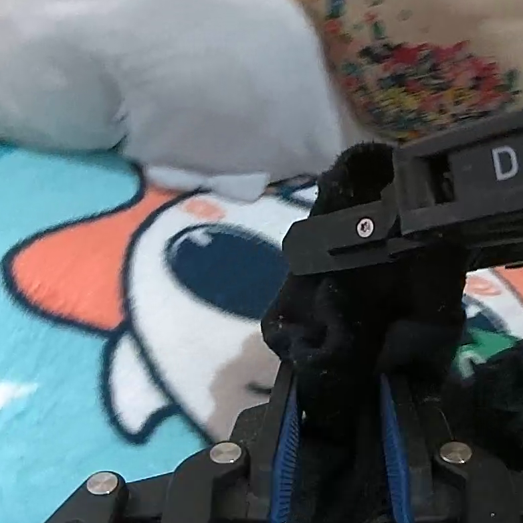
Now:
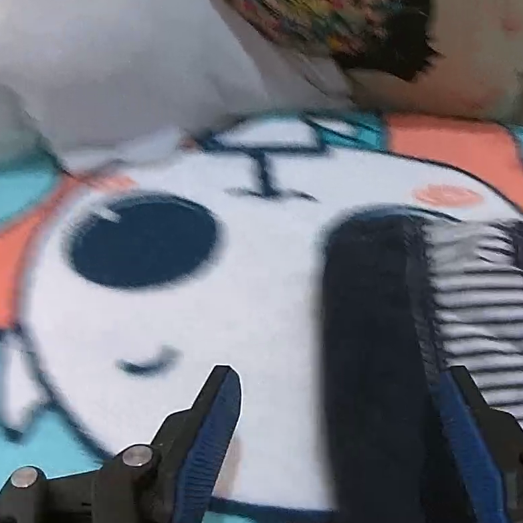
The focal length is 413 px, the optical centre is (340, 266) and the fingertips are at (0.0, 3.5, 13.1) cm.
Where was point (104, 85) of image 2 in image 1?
[219, 116]
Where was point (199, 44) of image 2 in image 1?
[307, 106]
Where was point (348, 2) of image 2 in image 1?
[435, 108]
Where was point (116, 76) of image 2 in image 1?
[234, 112]
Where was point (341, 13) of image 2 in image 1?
[425, 114]
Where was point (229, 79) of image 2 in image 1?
[320, 143]
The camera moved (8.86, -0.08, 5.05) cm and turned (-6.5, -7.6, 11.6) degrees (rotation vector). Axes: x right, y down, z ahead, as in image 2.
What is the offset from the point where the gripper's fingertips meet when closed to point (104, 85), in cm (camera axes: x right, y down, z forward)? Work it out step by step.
Same point in image 1: (219, 116)
Lens distortion: too large to triangulate
Estimated depth ~ 24.0 cm
Right of the camera ~ -16.9 cm
Down from the camera ~ -13.0 cm
From the fingertips = (right, down, depth) - fingertips = (-16.9, -13.0, 24.0) - (0.0, 3.5, 13.1) = (-16.9, -16.5, 10.9) cm
If I closed now, would that point be between the fingertips? no
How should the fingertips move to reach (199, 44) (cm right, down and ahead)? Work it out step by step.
Same point in image 1: (307, 106)
Lens distortion: too large to triangulate
Estimated depth ~ 26.2 cm
Right of the camera ~ -10.5 cm
Down from the camera ~ -16.5 cm
From the fingertips = (right, down, depth) - fingertips = (-10.5, -16.5, 26.2) - (0.0, 3.5, 13.1) = (-10.5, -20.0, 13.1) cm
If I closed now, would that point be between the fingertips? no
